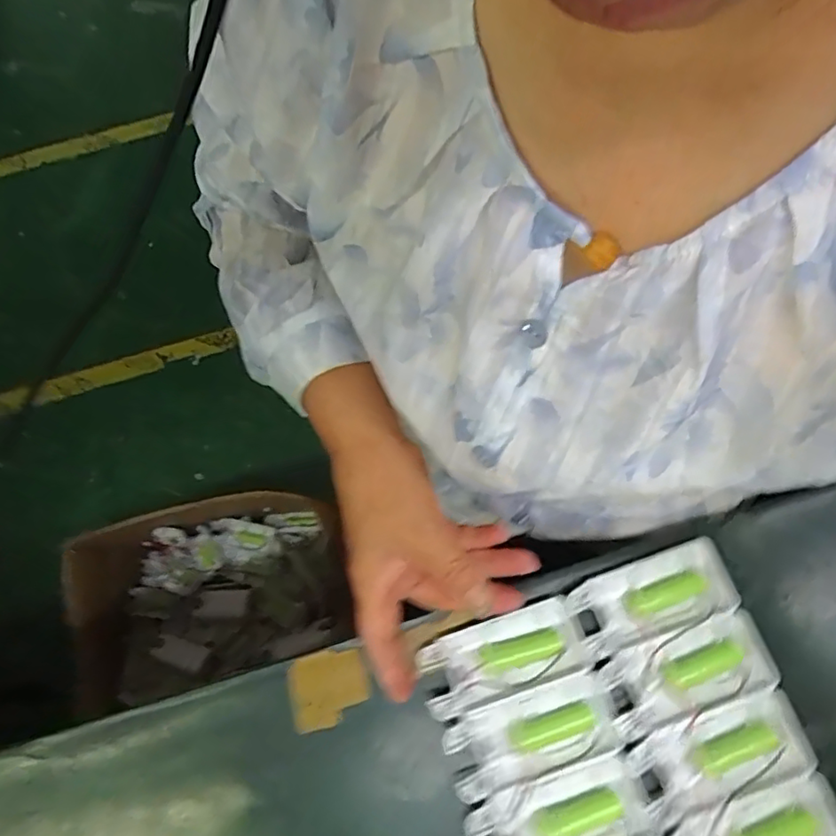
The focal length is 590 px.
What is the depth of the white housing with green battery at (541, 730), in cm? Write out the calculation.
Edges: (445, 752), (606, 689)
True size ~ 10.0 cm
Size in pixels = sqrt((606 - 445)**2 + (752 - 689)**2) = 173 px
Depth = focal length * true size / size in pixels = 590 * 10.0 / 173 = 34.1 cm
